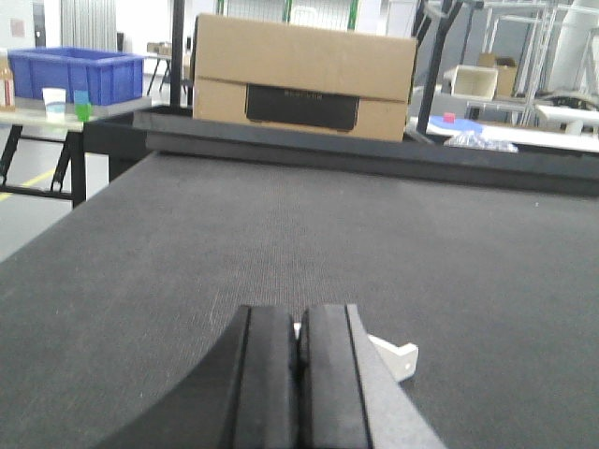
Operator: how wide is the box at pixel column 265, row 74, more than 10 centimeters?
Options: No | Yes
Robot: Yes
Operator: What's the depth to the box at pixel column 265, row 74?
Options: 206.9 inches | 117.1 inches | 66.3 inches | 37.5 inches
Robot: 37.5 inches
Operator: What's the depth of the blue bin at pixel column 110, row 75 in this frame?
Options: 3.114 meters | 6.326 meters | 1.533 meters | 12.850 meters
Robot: 1.533 meters
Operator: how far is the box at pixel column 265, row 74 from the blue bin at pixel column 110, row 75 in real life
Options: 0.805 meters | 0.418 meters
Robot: 0.805 meters
